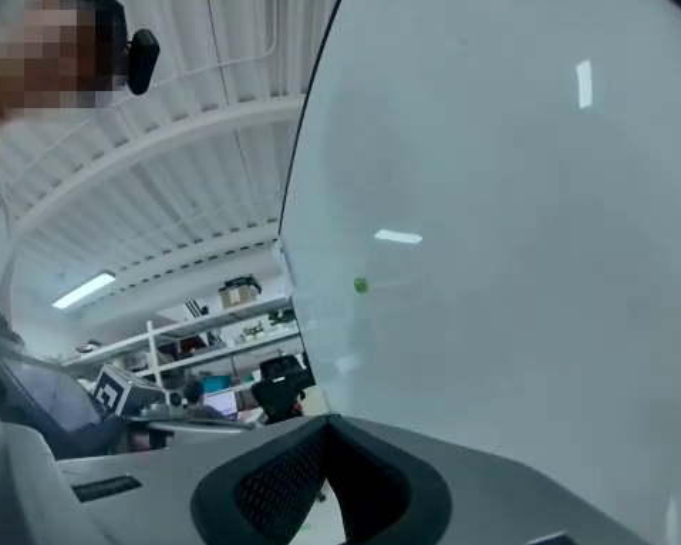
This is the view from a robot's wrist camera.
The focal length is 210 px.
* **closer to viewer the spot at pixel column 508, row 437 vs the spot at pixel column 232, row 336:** the spot at pixel column 508, row 437
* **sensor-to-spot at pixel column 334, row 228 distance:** 20.2 inches
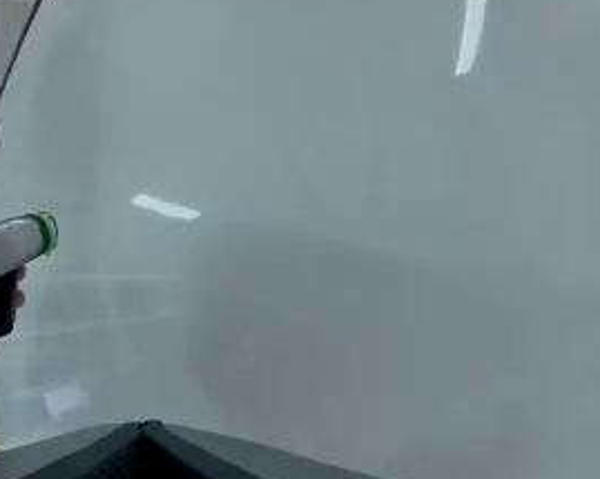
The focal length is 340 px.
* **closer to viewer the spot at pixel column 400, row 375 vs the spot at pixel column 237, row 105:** the spot at pixel column 400, row 375
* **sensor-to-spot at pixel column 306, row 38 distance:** 7.6 inches
